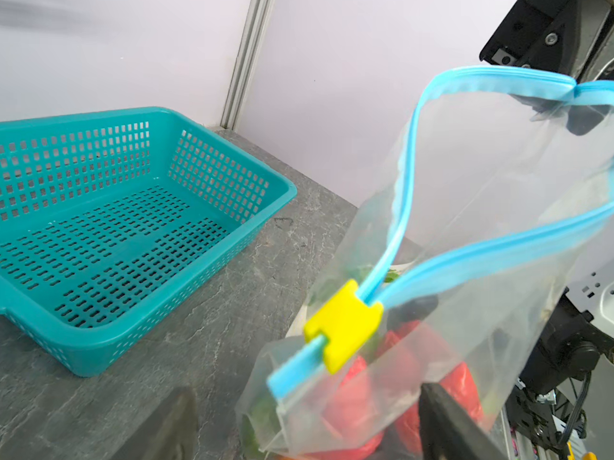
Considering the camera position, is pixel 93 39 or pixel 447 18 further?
pixel 447 18

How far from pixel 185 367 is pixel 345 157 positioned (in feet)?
1.984

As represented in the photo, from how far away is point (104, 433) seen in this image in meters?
0.256

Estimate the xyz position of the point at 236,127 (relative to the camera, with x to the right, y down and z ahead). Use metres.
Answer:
(-0.193, -0.266, 0.877)

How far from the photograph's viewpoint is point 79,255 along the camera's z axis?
36.3 centimetres

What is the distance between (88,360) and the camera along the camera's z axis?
0.827 feet

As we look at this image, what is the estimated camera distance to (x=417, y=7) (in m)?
0.647

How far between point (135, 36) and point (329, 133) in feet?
1.456

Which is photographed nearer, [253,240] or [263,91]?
[253,240]

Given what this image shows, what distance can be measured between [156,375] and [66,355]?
0.273 ft

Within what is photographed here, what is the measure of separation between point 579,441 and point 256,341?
0.481 meters

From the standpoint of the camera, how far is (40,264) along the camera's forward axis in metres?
0.336

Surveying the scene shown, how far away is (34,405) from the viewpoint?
251 mm

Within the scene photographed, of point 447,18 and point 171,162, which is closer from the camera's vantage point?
point 171,162

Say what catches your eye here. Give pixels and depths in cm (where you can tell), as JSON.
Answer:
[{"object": "light-blue zipper", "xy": [508, 242]}, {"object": "yellow slider", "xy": [342, 331]}, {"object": "teal perforated basket", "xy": [75, 217], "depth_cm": 40.3}]

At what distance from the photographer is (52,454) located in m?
0.235

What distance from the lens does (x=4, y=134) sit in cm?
31.8

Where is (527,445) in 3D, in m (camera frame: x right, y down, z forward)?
(0.286, 0.261, 0.429)
